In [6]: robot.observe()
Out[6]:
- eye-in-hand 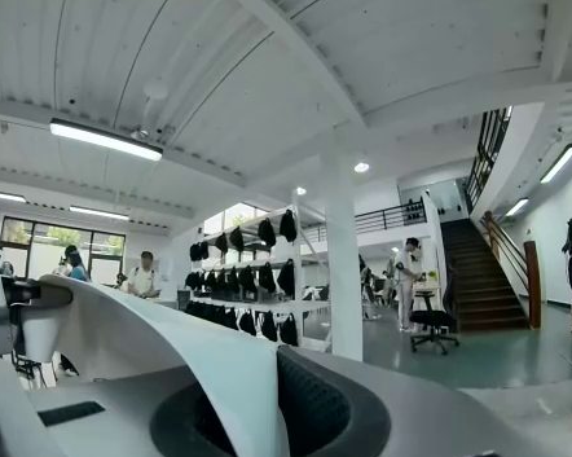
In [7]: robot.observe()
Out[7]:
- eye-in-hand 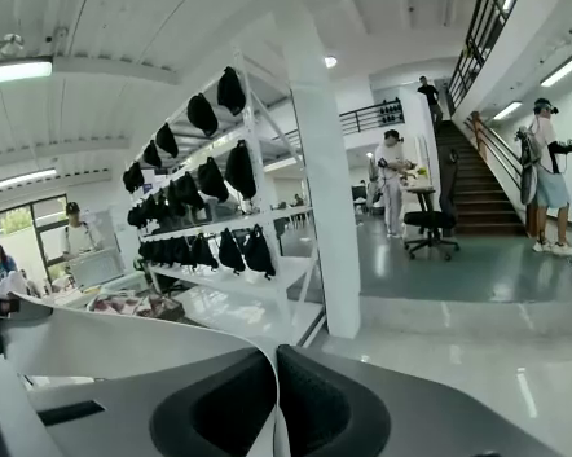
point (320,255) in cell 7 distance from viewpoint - 1.3 m.
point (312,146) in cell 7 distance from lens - 1.2 m.
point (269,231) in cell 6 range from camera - 1.7 m.
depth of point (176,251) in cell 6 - 5.1 m.
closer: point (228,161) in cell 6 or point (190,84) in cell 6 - Point (190,84) in cell 6.
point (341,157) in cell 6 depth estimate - 2.0 m.
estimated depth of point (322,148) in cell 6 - 2.1 m.
